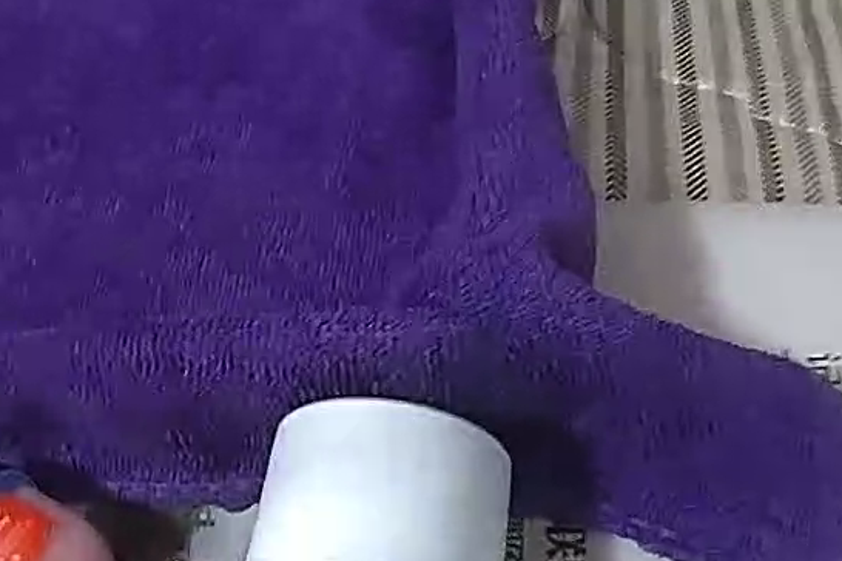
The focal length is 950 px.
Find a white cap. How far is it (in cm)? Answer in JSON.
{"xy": [380, 492], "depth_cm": 11.9}
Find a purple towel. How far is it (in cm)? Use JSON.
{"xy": [96, 137], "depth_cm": 20.0}
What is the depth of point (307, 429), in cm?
12.7
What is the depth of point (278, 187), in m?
0.186
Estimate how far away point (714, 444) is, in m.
0.127
